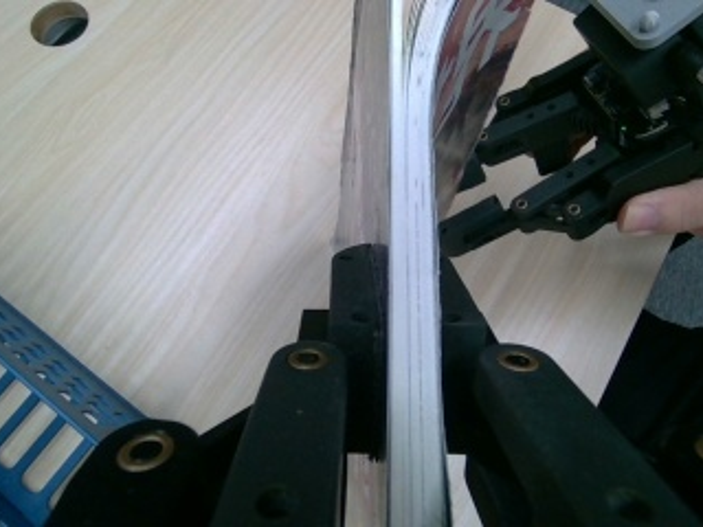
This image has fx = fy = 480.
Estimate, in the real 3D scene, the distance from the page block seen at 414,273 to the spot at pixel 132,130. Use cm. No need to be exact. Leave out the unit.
36
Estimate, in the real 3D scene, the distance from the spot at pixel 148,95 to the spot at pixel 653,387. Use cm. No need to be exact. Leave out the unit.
46
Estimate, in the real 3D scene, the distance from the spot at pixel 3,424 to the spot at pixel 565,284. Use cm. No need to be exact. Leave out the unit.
39
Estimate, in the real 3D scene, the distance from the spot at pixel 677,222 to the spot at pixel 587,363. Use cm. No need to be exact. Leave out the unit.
14
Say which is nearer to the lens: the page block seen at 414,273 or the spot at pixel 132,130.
page block seen at 414,273
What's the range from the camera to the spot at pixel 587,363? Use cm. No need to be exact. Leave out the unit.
32
